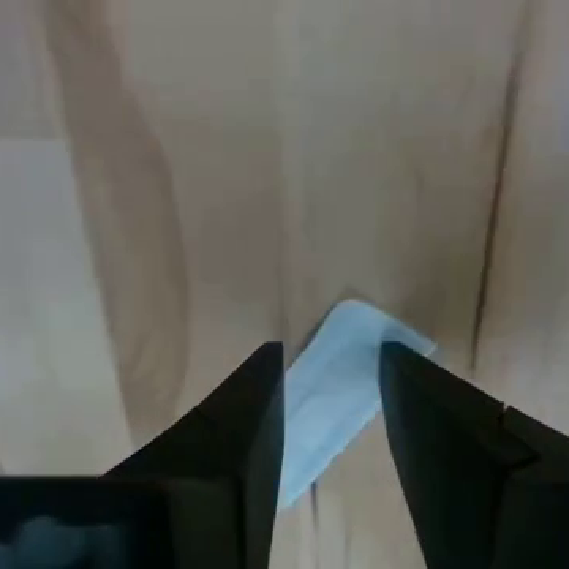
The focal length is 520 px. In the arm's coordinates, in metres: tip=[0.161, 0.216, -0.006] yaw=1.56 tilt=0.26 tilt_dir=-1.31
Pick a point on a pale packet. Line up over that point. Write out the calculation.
Pale packet: at (331, 388)
Spot straight below the gripper: (346, 371)
Offset right in the image: about -0.003 m
Offset up in the image: about -0.005 m
Image right, in the arm's axes = (cos(yaw), sin(yaw)) = (cos(1.56), sin(1.56)) = (0.011, 1.000)
Image up, in the arm's axes = (-sin(yaw), cos(yaw)) = (-1.000, 0.011)
Move = offset right * image right + offset up * image up = -0.003 * (0.011, 1.000) + (-0.005) * (-1.000, 0.011) = (0.005, -0.003) m
Goal = tip + move = (0.161, 0.216) + (0.005, -0.003) = (0.166, 0.213) m
Distance to move = sqrt(0.005^2 + (-0.003)^2) = 0.006 m
Already lined up (within 0.02 m)? 0.006 < 0.02, so yes
